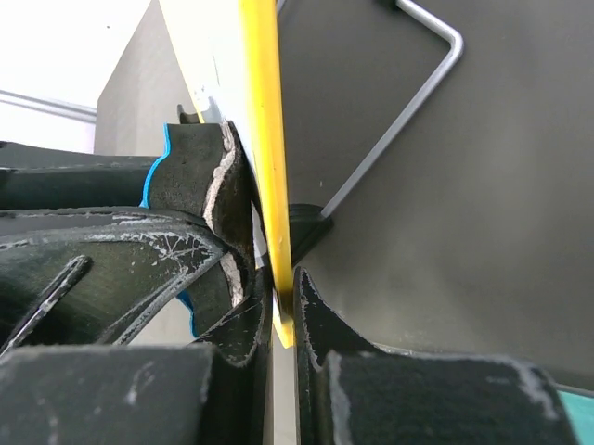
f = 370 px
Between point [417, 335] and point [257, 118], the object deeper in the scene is point [417, 335].
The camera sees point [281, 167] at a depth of 8.0 cm.
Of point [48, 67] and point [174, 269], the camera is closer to point [174, 269].
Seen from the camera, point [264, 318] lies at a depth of 9.6 cm.
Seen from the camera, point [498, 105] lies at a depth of 13.5 cm.
